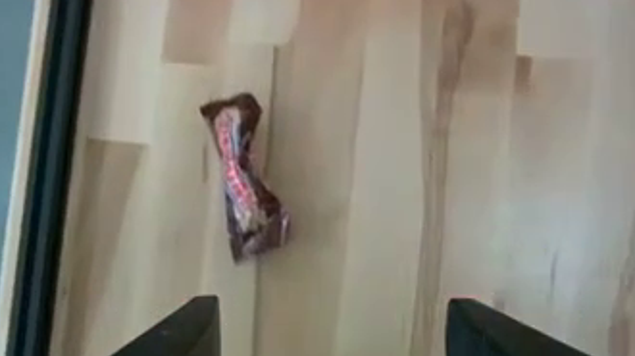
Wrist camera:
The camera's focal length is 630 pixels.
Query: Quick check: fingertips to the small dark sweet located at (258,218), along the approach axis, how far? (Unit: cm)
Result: 24.4 cm
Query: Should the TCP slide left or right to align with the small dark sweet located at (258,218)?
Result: left
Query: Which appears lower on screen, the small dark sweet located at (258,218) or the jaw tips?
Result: the jaw tips
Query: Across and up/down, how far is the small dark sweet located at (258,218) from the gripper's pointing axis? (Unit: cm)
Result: 2.3 cm left, 7.0 cm down
